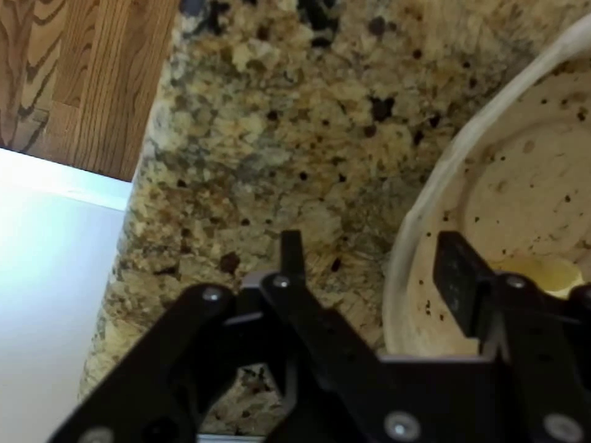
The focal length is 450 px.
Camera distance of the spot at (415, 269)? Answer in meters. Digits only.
0.224
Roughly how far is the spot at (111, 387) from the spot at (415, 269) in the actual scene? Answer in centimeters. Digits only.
16.9
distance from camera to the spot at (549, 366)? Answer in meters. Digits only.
0.085
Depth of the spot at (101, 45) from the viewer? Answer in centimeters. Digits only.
107.5
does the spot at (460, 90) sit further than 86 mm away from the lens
Yes.
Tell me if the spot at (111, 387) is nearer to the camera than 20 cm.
Yes.
